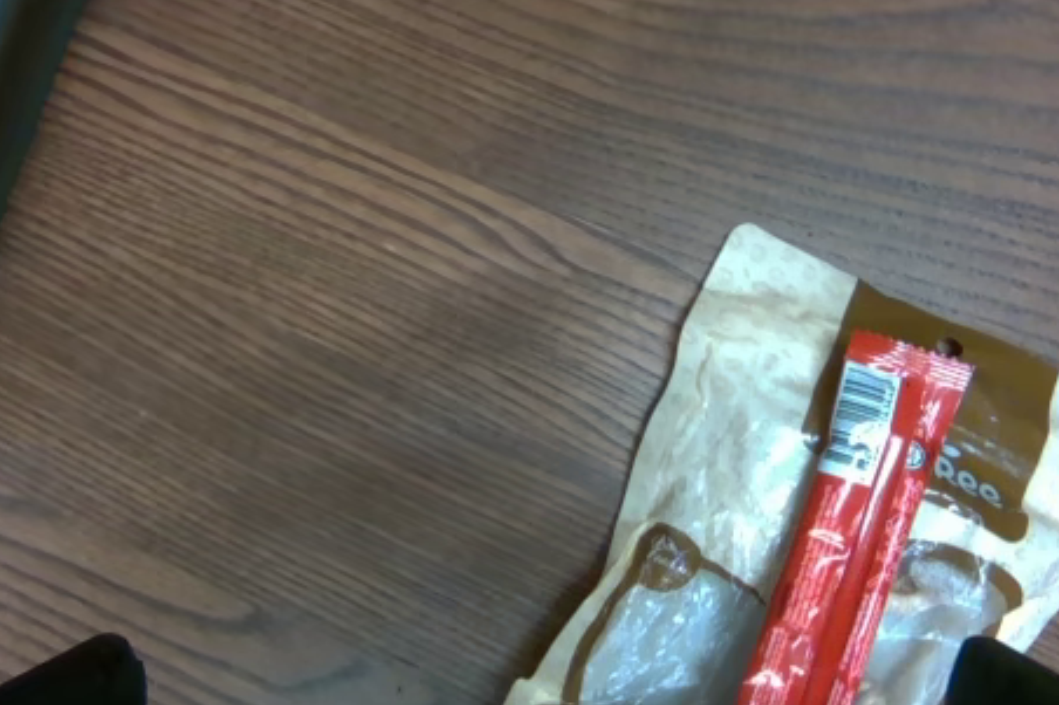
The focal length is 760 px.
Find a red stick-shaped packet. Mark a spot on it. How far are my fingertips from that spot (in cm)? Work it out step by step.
Where the fingertips would meet: pixel (527, 681), depth ≈ 9.5 cm
Red stick-shaped packet: pixel (903, 385), depth ≈ 21.2 cm
Ahead = object depth - fingertip depth = 21.2 - 9.5 = 11.7 cm
Right of the fingertips ≈ 10.4 cm
Down from the fingertips ≈ -4.1 cm
Distance = sqrt(ahead^2 + right^2 + down^2) = sqrt(11.7^2 + 10.4^2 + (-4.1)^2) = 16.2 cm
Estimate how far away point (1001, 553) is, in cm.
21.5
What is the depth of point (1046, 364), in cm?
24.0
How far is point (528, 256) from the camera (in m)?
0.255
